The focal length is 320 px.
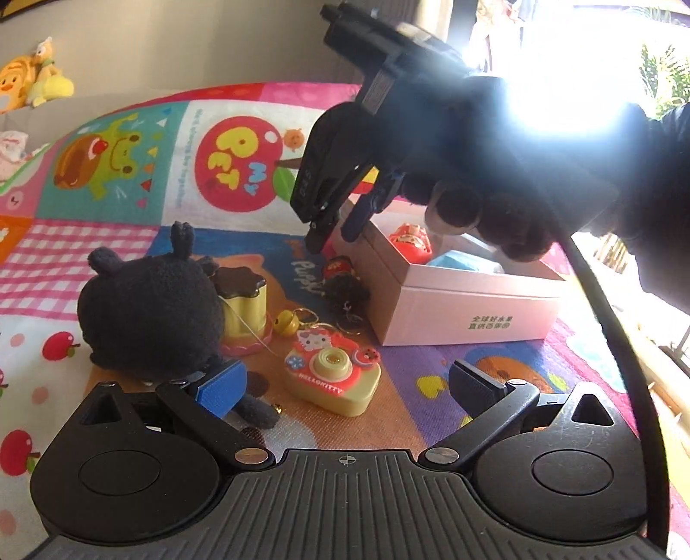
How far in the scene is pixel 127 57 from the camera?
0.76m

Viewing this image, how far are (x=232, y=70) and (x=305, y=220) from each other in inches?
44.35

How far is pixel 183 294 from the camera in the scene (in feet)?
0.48

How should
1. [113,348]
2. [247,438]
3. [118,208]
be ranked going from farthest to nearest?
[118,208] → [113,348] → [247,438]

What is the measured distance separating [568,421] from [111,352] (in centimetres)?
19.2

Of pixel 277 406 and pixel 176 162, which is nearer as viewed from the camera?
pixel 277 406

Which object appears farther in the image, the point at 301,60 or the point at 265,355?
the point at 301,60

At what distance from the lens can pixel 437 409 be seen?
19.1 cm

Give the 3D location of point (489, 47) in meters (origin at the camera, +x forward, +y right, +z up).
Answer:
(1.707, 1.055, 1.737)

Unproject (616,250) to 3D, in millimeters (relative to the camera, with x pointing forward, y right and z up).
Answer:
(1275, 1462, 182)

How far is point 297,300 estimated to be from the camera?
0.27 metres

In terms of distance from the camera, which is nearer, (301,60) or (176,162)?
(176,162)

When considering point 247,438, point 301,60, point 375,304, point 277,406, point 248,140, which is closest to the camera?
point 247,438

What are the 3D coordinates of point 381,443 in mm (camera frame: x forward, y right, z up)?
(163, 20, -88)

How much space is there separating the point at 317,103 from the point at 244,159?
0.14m

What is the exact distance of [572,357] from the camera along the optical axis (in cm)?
27.1

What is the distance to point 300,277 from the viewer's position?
311 millimetres

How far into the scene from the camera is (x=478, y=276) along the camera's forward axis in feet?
0.73

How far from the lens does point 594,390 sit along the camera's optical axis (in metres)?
0.08

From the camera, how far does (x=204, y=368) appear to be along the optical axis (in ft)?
0.54

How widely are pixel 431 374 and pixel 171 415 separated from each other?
18.5cm

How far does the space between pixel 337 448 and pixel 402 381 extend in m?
0.07

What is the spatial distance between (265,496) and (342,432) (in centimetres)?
12.4
